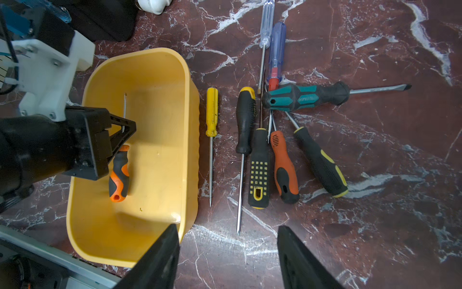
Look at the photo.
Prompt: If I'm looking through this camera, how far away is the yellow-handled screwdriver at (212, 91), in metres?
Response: 0.239 m

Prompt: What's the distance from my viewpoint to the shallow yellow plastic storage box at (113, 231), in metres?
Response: 0.226 m

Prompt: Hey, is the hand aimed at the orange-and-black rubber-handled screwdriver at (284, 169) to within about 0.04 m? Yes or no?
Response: No

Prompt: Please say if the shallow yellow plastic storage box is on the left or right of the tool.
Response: Left

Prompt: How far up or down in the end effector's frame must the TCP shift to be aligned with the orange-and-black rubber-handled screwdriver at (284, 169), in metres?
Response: Down 0.026 m

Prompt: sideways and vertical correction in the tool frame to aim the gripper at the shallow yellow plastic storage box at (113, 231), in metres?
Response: Left 0.160 m / down 0.117 m

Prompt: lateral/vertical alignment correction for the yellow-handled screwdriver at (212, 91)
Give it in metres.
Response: Left 0.023 m / up 0.043 m

